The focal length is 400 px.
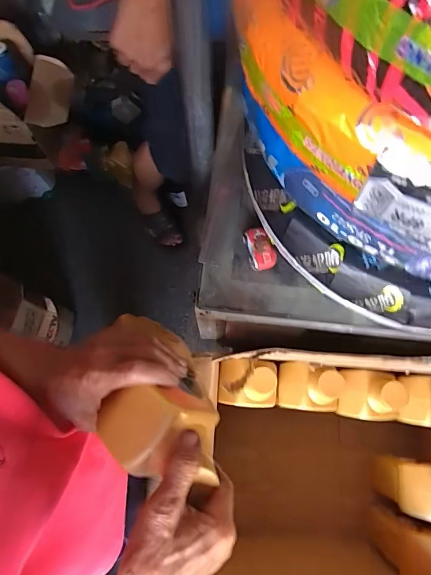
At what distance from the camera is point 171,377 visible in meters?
0.354

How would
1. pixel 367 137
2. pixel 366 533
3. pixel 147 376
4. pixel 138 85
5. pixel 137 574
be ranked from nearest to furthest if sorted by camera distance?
pixel 367 137 < pixel 137 574 < pixel 147 376 < pixel 366 533 < pixel 138 85

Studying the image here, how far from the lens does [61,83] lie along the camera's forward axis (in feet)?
3.666

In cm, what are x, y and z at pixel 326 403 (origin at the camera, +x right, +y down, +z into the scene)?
(17.0, 17.7, 61.4)

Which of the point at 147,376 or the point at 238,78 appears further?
the point at 238,78

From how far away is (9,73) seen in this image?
3.590 ft

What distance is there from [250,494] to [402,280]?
1.867 ft

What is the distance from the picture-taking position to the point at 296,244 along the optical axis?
0.390 metres

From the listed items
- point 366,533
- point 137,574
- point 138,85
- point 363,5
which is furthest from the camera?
point 138,85

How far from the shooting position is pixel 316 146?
9.17 inches

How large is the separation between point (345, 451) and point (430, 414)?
0.214 metres

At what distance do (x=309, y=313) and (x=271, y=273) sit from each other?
6.0 cm

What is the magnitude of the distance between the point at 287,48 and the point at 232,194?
26.1cm

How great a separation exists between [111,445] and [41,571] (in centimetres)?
13.5

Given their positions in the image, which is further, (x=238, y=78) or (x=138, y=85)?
(x=138, y=85)

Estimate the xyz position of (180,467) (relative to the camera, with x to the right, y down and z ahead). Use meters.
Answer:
(-0.025, 0.132, 0.295)

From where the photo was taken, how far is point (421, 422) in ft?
2.040

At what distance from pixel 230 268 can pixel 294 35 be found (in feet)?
0.870

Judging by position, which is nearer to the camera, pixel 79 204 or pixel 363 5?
pixel 363 5

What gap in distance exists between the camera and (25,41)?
1088 millimetres

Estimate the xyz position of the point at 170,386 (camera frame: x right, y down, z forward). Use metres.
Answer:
(-0.039, 0.086, 0.351)

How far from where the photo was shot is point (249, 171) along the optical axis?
42.3 cm

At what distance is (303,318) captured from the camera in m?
0.444
